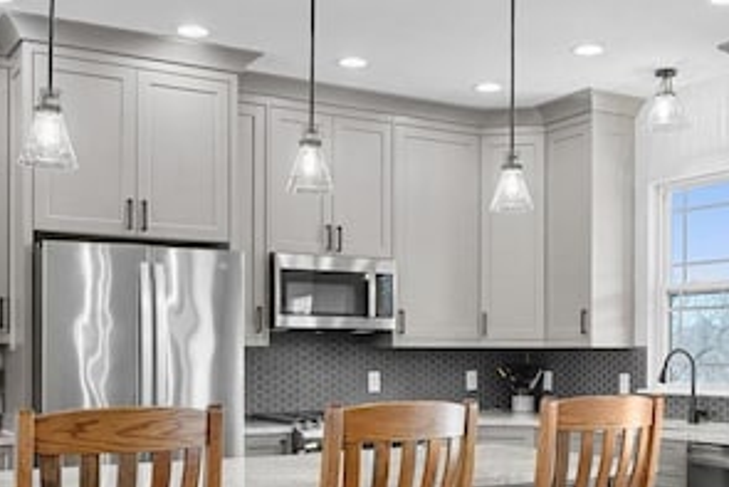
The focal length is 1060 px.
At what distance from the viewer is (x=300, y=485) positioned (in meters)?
2.88

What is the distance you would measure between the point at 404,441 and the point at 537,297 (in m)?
3.59

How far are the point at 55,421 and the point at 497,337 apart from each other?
410 cm

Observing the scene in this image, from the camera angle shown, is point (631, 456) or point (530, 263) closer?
point (631, 456)

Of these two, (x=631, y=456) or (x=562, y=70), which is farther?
(x=562, y=70)

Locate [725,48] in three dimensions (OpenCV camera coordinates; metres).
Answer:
(1.63, -0.88, 4.76)

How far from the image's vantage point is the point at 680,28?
15.0 ft

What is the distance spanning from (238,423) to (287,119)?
1633 mm

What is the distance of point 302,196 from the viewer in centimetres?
550

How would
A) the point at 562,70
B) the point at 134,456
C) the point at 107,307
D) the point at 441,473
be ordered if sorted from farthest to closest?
1. the point at 562,70
2. the point at 107,307
3. the point at 441,473
4. the point at 134,456

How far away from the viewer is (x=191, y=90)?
5.00 meters

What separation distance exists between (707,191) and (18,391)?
3477 millimetres

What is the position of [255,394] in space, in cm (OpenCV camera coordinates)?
(-58, 81, 569)

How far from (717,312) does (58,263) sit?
318 centimetres

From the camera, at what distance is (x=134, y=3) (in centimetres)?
444

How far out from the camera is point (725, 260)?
526cm

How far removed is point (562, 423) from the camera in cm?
277

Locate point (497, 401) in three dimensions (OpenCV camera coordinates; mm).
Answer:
(825, 976, 6439)

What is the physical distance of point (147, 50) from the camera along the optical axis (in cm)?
489

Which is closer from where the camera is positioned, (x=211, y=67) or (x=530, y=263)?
(x=211, y=67)

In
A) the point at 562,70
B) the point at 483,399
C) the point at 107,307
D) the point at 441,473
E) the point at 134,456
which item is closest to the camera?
the point at 134,456

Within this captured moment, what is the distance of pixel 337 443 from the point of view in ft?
7.82

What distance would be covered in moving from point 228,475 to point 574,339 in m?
3.05
